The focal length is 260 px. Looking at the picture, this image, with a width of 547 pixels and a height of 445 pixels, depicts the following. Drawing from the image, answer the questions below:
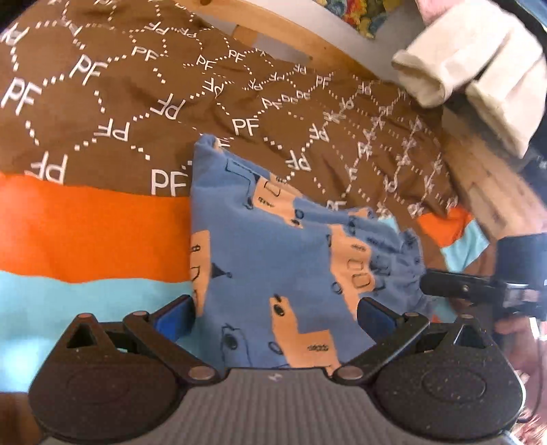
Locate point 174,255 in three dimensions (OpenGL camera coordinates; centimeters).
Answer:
(-6.7, -1.1, -15.8)

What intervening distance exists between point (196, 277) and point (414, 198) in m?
0.392

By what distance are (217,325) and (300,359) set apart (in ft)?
0.167

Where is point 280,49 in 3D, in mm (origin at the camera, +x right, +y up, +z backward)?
(8, 402, -433)

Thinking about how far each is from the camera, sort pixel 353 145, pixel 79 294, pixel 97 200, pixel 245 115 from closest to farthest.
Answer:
pixel 79 294, pixel 97 200, pixel 245 115, pixel 353 145

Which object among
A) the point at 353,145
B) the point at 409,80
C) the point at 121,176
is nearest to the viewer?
the point at 121,176

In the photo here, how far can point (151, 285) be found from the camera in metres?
0.134

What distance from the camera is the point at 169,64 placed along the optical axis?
8.52 inches

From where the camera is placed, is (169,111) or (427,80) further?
(427,80)

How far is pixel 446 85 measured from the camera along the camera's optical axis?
12.65 inches

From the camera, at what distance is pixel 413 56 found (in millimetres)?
347

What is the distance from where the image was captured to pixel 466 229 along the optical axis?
37.0 centimetres

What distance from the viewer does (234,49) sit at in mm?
350

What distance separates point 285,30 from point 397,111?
295 mm

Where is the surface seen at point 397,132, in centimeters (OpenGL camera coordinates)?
(24.6, 21.4, -44.3)

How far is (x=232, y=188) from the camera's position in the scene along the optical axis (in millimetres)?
185

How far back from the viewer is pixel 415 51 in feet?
1.174

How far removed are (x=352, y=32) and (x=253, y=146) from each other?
1.786 ft

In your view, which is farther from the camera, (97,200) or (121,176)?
(121,176)

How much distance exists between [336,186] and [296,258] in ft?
0.563

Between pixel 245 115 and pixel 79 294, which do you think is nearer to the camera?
pixel 79 294

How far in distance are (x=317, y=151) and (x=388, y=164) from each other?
16.8cm

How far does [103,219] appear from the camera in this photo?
13.7 cm
